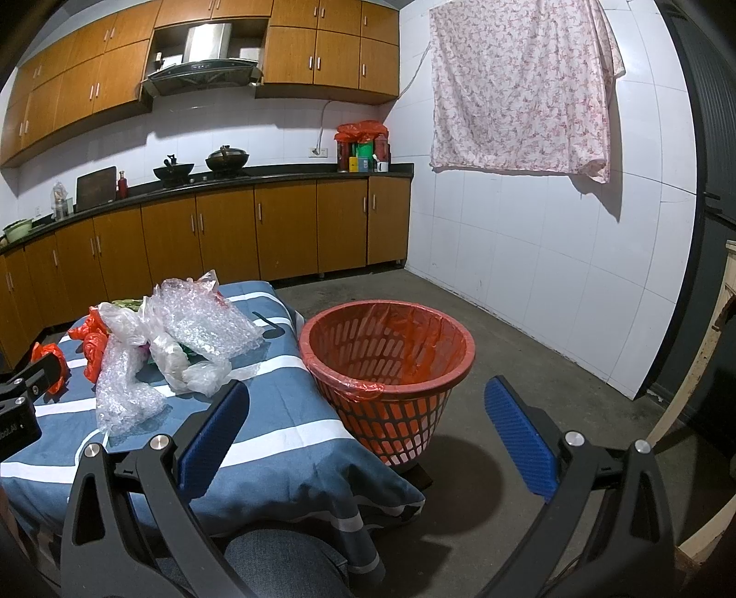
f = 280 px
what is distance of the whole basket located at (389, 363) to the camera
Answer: Roughly 59.7 cm.
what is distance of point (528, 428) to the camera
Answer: Roughly 7.3 cm.
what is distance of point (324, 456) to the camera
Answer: Roughly 24.0 cm.
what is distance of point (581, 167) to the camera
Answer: Roughly 84.1 cm.
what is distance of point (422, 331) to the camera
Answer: Roughly 55.2 cm.
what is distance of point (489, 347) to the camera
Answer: Roughly 127.2 cm.
